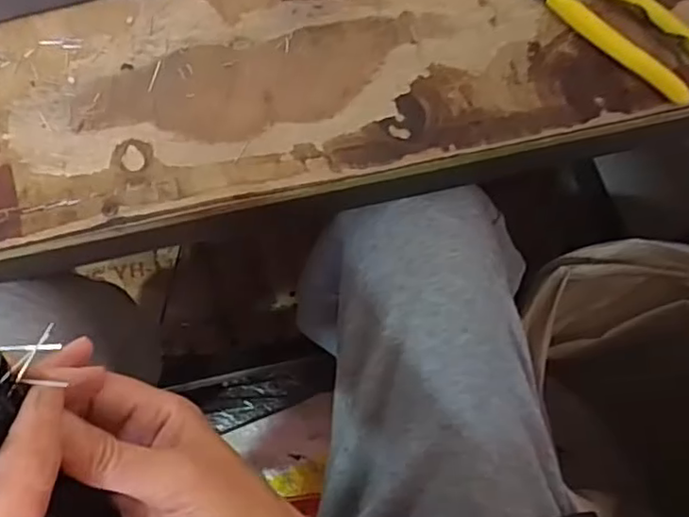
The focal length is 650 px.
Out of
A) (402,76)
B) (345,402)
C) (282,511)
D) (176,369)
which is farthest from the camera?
(176,369)

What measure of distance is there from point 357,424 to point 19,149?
0.284 meters

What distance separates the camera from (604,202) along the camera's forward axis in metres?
0.936

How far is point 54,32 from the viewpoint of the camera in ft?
1.354

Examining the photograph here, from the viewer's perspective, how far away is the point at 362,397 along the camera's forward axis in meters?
0.443

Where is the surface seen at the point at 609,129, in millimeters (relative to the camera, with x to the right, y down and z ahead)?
(160, -79, 417)

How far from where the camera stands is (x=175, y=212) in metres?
0.381

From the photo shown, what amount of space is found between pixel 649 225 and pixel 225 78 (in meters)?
0.648

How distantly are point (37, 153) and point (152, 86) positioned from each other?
0.276ft

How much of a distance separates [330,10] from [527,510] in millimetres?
347

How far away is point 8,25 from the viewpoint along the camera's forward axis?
41.3 cm

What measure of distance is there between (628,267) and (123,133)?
53.5 centimetres

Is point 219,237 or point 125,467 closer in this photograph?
point 125,467

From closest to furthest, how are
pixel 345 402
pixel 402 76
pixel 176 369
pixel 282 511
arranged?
1. pixel 282 511
2. pixel 402 76
3. pixel 345 402
4. pixel 176 369

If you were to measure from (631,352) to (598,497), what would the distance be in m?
0.186

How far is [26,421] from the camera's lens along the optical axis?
0.208 meters

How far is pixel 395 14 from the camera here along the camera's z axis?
0.434 metres

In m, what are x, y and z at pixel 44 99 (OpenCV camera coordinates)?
(-0.192, -0.102, 0.398)

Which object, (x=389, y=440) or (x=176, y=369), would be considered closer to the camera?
(x=389, y=440)

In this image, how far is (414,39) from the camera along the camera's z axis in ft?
1.406

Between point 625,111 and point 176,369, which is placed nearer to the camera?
point 625,111

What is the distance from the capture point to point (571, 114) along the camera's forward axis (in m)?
0.410

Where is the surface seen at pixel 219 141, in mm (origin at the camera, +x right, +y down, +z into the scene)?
(-78, -73, 396)
